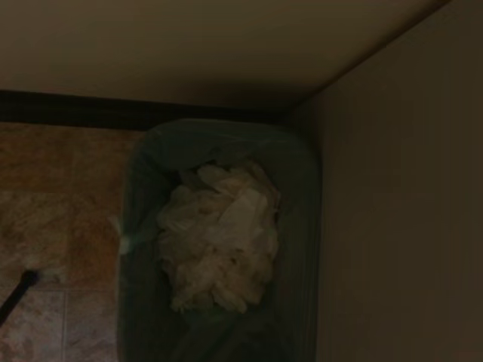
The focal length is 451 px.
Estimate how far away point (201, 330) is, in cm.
85.5
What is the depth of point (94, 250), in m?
1.090
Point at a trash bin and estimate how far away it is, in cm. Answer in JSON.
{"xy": [227, 134], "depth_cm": 68.2}
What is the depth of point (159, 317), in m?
0.807
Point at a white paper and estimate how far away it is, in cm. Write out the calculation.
Position in the image: (222, 238)
Edge pixels: (217, 304), (219, 165)
Span in pixels = √((219 − 217)² + (304 − 165)²) = 139 px
True span ≈ 26.7 cm
Distance = focal length × true span / span in pixels = 451 × 26.7 / 139 = 86.6 cm
